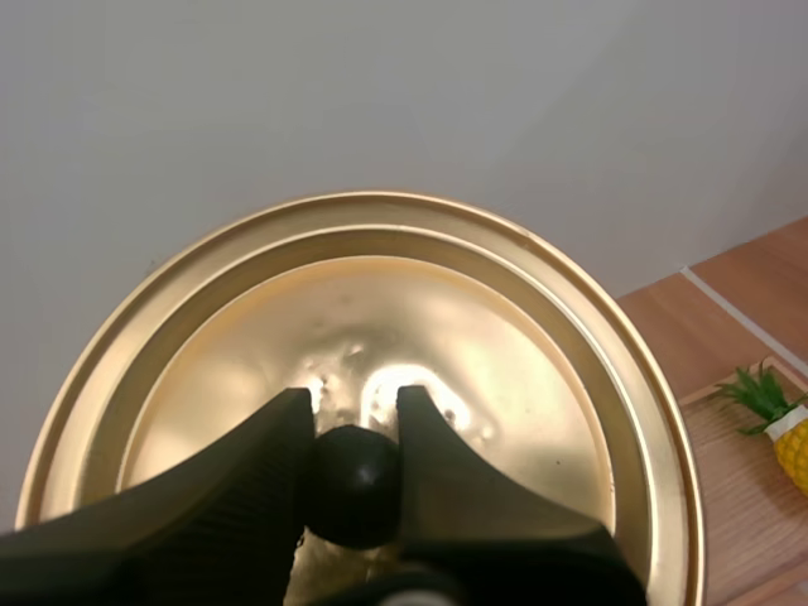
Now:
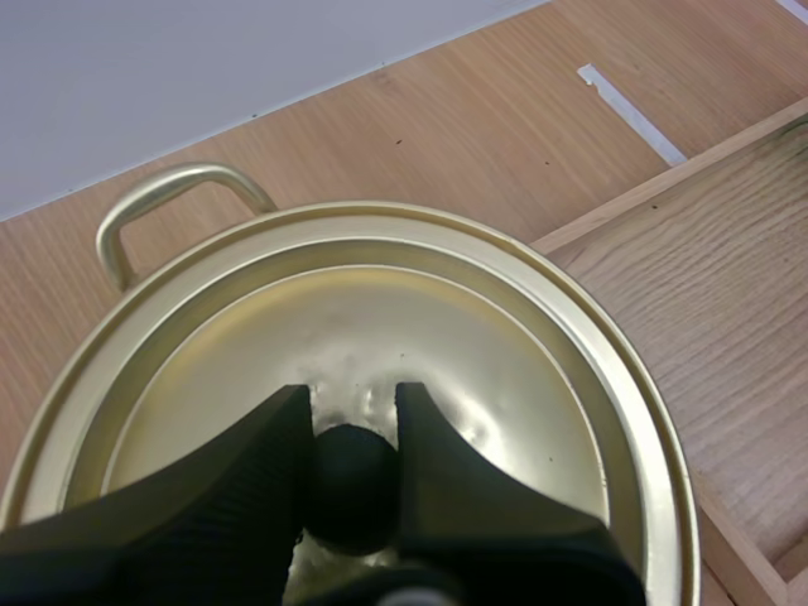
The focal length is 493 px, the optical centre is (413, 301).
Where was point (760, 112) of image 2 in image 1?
[707, 381]
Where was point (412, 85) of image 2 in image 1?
hidden
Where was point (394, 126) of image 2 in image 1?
hidden
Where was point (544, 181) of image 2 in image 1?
hidden
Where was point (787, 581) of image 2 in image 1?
out of view
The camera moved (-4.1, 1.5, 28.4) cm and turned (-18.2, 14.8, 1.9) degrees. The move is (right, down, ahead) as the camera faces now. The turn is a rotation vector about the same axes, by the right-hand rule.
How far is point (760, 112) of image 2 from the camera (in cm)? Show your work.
In image 1: (707, 381)
Lens distortion: small
Without the rotation = (707, 381) rotated by (18.2, -14.8, -1.9) degrees = (554, 215)
Parallax in x = 554 - 760 = -206 px
Pixels from centre = 554 - 413 = 141 px
Depth = (focal length × move right - pixels from centre × move ahead) / parallax = (493 × (-4.1) - 141 × 28.4) / (-206) = (-2021.3 - 4004.4) / (-206) = -6025.7 / (-206) = 29.3 cm
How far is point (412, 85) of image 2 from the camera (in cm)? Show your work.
In image 1: hidden, so can't triangulate
Depth ≈ 28.9 cm
